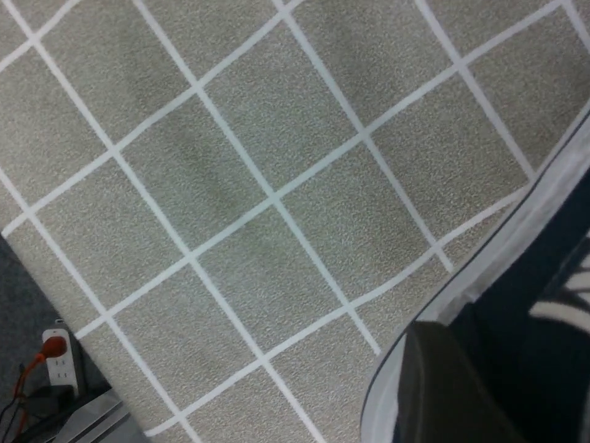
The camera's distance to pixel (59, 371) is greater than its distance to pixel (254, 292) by 96.0 cm.
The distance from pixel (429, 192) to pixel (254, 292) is 7.6 cm.
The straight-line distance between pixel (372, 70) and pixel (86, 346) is 15.6 cm.
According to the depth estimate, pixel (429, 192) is 20.5 cm from the camera.
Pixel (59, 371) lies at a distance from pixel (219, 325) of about 110.7 cm.
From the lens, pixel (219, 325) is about 21.8 cm away.
